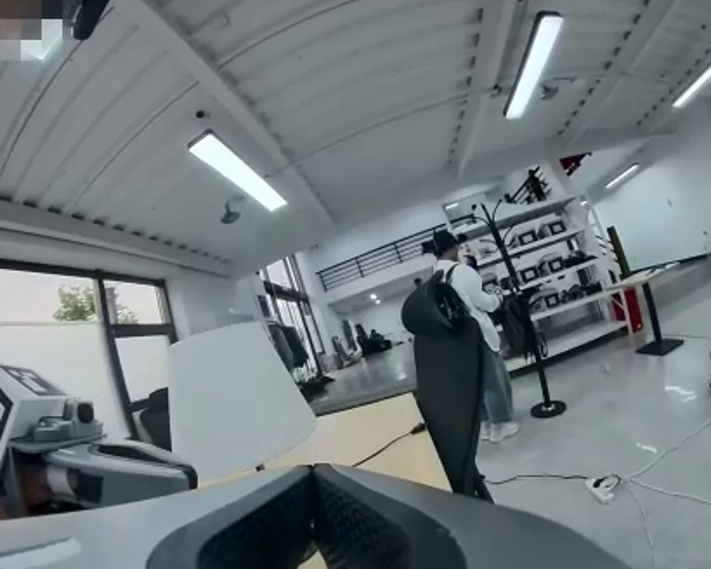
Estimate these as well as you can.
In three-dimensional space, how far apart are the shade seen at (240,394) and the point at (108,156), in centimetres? 233.3 centimetres
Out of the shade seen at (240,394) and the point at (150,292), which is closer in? the shade seen at (240,394)
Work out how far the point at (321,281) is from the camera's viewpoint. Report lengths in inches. 212.3 inches
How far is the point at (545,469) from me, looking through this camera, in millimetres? 1117 millimetres
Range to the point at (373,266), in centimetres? 519.3 centimetres
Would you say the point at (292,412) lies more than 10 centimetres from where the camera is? yes
